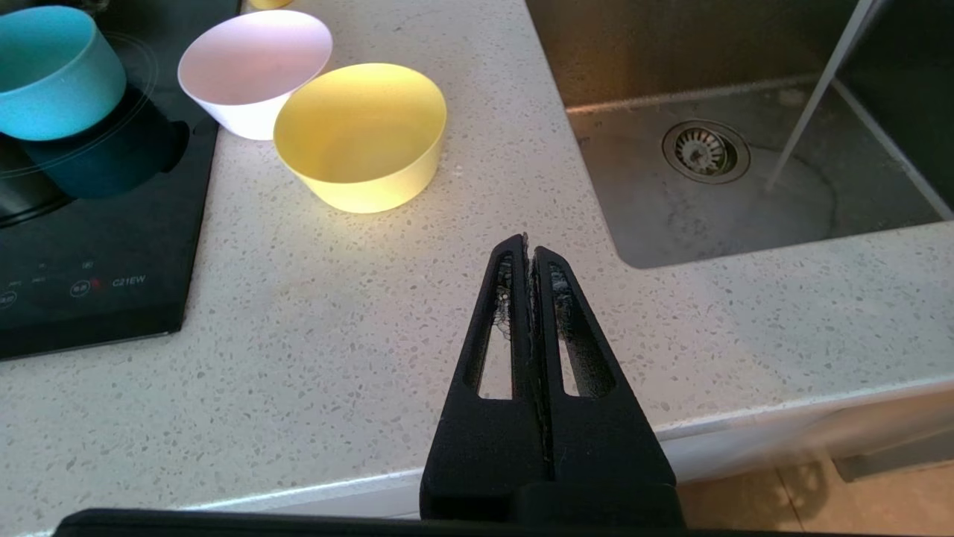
- the drain at pixel x=703, y=148 how wide
- 4.5 inches.
- I'd like to know the distance between the light blue bowl at pixel x=45, y=36 and the drain at pixel x=703, y=148.
- 28.5 inches.
- Between the light blue bowl and the drain at pixel x=703, y=148, which is at greater depth?
- The drain.
